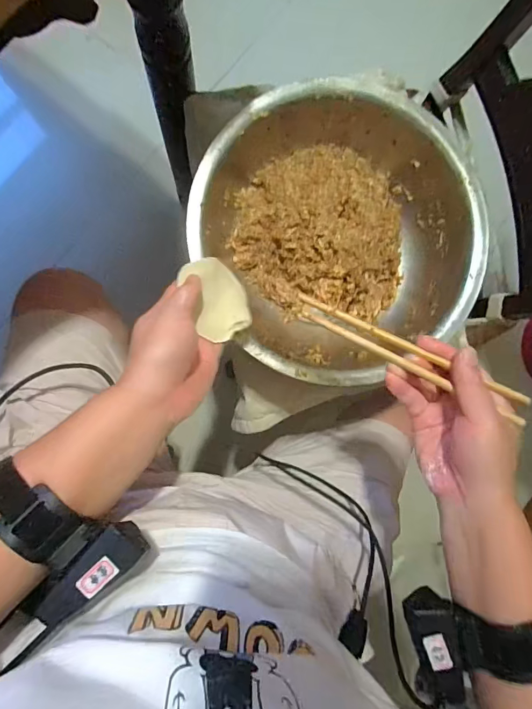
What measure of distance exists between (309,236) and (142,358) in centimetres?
28.8

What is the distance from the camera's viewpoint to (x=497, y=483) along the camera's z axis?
0.952 ft

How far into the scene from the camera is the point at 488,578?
291 millimetres

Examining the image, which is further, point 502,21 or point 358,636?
point 502,21

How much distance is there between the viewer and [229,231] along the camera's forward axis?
516 mm

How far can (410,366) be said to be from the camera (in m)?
0.327

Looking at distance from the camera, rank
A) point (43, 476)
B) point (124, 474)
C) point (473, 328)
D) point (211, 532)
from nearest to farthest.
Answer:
point (43, 476)
point (124, 474)
point (211, 532)
point (473, 328)

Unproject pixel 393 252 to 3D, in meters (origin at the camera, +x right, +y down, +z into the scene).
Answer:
(0.165, -0.132, 0.514)

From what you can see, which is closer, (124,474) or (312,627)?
(124,474)

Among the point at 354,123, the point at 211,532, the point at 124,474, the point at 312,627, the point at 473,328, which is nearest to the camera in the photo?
the point at 124,474

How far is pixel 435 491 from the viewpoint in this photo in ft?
1.043

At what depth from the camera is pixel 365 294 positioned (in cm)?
51.8

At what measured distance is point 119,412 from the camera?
0.275 m

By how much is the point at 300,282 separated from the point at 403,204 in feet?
0.592

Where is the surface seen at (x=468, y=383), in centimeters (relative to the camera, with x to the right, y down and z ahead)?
(15.5, 2.2, 30.3)

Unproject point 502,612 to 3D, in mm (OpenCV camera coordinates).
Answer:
(170, 185, 284)

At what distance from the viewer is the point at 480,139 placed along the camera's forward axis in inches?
22.66

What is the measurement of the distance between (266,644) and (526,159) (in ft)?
2.031

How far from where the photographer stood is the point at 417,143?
476mm

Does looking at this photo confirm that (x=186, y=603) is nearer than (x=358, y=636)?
Yes

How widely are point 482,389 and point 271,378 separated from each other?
29.4cm

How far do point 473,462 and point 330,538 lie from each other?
0.224 metres

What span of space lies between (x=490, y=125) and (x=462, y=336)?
0.297 metres
